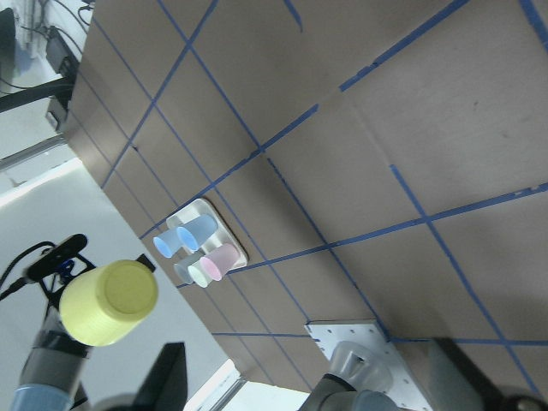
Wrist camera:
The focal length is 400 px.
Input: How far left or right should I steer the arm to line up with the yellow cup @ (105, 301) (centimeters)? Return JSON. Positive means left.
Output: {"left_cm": 19.2}
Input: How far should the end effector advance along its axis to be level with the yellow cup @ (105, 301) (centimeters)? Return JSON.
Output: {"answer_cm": 25.3}
